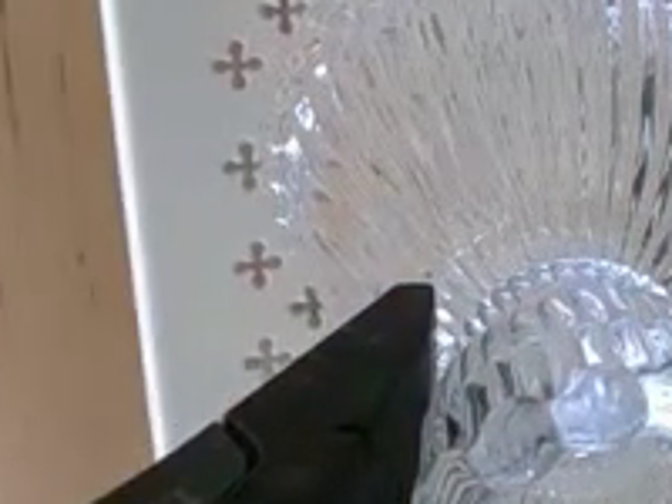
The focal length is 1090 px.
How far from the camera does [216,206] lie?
7.08 inches

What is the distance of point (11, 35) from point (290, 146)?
174 millimetres

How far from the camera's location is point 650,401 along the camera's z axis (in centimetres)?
7.9

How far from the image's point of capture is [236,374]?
186 millimetres

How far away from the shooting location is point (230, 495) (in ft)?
0.227

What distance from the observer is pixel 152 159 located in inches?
6.97

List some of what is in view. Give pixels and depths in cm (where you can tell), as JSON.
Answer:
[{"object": "clear ribbed glass candle holder", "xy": [566, 267]}, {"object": "white perforated mat", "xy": [183, 62], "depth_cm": 17.5}]

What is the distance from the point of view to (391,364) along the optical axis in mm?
89

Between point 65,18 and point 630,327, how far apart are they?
0.877ft

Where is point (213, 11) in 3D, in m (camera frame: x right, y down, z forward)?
(-0.019, -0.038, 0.174)

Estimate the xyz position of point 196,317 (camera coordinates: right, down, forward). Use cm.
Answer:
(-2.2, 1.0, 18.3)

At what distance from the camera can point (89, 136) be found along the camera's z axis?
1.080ft

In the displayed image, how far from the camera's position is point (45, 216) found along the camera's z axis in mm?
331
